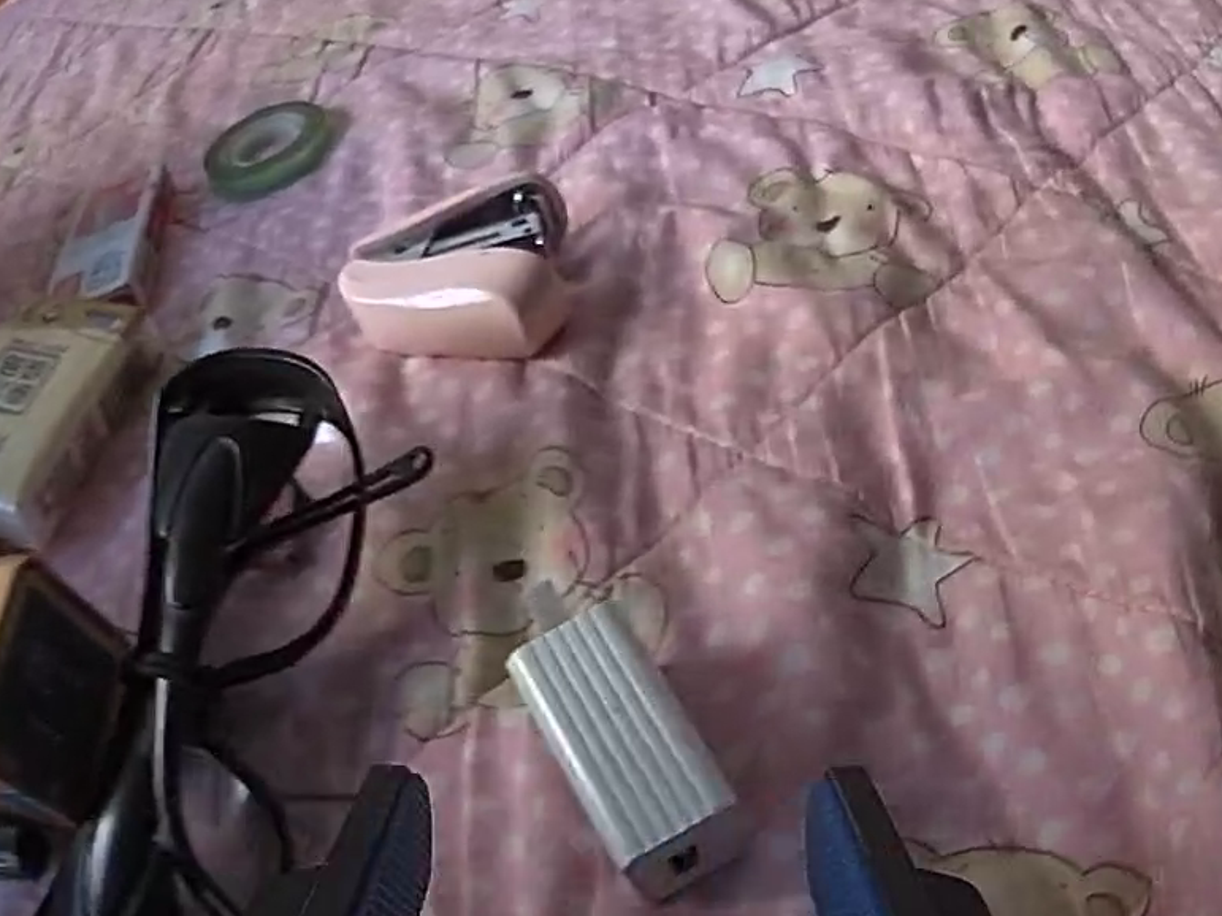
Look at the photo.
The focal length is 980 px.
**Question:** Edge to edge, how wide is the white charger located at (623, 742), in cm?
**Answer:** Around 2 cm

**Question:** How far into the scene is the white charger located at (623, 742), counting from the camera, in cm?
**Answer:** Around 15 cm

